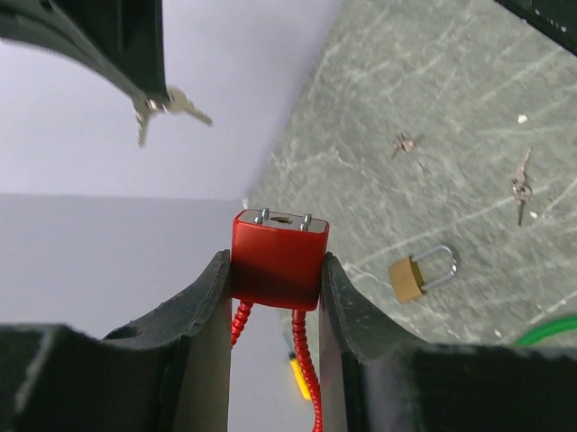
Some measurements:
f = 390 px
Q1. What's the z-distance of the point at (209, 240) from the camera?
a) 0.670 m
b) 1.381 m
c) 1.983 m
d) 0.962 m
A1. d) 0.962 m

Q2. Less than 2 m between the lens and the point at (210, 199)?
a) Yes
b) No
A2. a) Yes

